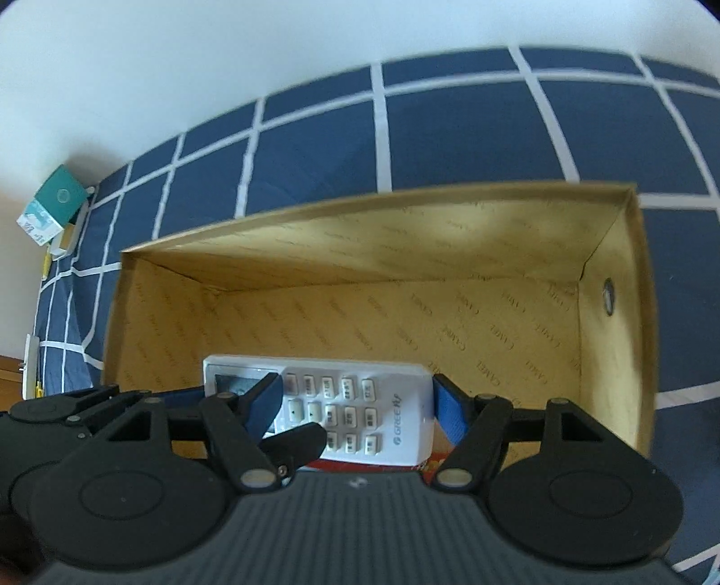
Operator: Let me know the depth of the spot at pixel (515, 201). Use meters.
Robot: Roughly 0.122 meters from the viewpoint.
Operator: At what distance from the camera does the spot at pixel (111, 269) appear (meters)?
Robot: 0.407 meters from the camera.
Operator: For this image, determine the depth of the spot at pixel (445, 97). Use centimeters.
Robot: I'd say 26.3 centimeters.
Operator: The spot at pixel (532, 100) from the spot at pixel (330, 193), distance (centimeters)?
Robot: I get 20.7 centimeters.
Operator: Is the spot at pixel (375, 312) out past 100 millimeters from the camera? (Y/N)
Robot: Y
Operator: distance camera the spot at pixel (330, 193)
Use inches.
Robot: About 11.2 inches from the camera.
